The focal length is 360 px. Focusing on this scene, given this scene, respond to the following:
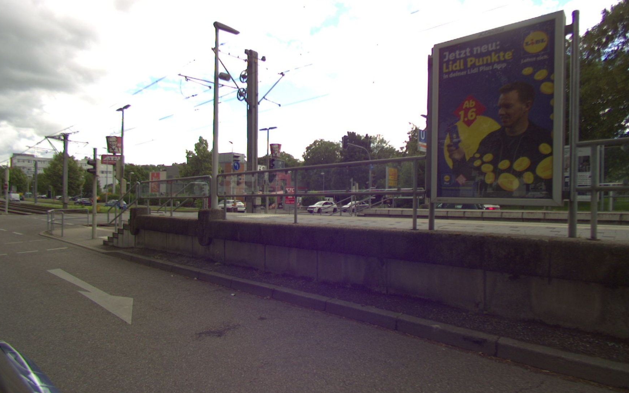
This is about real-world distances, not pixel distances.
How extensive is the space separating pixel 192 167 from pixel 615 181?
47.1 metres

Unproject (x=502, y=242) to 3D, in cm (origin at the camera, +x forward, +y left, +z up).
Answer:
(358, -187, -44)

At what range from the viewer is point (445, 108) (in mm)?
4183

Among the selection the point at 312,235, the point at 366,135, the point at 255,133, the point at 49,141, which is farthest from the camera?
the point at 366,135

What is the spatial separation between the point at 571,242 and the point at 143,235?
356 inches

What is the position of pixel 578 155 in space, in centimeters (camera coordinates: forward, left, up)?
(339, -249, 38)

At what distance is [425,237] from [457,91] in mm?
1661

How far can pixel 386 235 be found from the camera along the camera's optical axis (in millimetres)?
4480

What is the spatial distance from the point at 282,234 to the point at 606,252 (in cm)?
399

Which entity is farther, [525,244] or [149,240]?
[149,240]

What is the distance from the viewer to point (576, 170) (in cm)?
345

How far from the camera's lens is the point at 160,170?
76.7 metres

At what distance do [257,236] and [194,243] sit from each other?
2.17m

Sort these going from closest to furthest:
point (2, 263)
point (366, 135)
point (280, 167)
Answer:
point (280, 167) → point (2, 263) → point (366, 135)

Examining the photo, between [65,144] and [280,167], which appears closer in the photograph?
[280,167]

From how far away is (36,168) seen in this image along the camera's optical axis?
63.2 m

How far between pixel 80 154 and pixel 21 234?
23618mm

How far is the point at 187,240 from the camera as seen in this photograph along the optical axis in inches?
306

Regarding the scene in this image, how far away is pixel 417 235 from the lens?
421cm

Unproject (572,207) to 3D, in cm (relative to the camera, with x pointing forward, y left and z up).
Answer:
(347, -249, -10)

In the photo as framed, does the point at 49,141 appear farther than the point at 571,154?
Yes

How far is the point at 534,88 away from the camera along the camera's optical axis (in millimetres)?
3546

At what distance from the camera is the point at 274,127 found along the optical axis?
63.8ft
